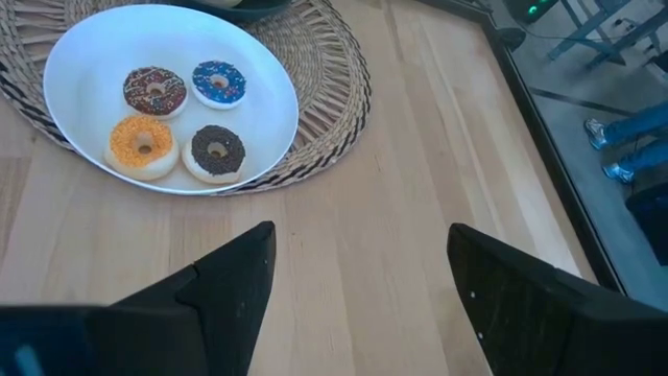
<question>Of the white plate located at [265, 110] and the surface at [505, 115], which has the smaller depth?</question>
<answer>the white plate located at [265, 110]</answer>
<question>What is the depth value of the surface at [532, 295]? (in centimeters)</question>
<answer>7.0 cm</answer>
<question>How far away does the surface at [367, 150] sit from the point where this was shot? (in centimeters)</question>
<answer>38.8 cm</answer>
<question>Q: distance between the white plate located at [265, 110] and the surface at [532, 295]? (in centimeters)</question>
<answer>30.2 cm</answer>
